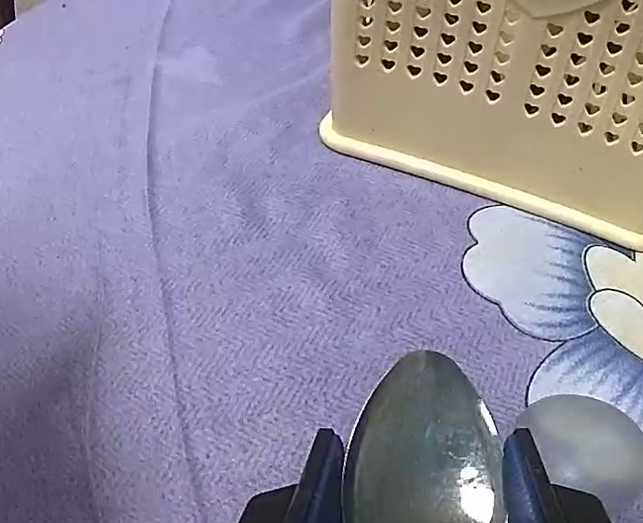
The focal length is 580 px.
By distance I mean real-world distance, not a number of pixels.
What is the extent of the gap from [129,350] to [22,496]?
0.049m

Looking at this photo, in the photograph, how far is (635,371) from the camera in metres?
0.144

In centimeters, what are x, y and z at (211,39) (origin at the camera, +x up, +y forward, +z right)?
(11.1, 27.1, -5.8)

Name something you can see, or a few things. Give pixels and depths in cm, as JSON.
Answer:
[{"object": "purple flowered tablecloth", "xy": [94, 290], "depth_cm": 16.3}, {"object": "metal spoon", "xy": [424, 487], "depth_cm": 10.8}, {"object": "cream perforated utensil holder", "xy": [571, 2], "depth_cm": 13.4}]

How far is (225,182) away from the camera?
19.5 cm

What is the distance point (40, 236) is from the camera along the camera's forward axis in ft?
0.584

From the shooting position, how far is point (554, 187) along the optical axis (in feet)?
0.593

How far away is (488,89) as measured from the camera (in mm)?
168

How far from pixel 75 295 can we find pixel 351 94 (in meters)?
0.112

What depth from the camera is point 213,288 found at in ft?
0.537

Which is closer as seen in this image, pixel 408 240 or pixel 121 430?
pixel 121 430

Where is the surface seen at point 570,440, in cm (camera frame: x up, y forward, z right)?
(-4.5, 13.0, 6.2)

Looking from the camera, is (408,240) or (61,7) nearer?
(408,240)

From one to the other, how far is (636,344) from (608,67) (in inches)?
3.29

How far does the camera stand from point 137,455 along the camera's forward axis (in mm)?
128

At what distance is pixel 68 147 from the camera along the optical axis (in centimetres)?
21.1

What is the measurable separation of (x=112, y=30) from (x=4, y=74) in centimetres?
6.4

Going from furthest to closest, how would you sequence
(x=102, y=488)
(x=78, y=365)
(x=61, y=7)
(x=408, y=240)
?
(x=61, y=7)
(x=408, y=240)
(x=78, y=365)
(x=102, y=488)
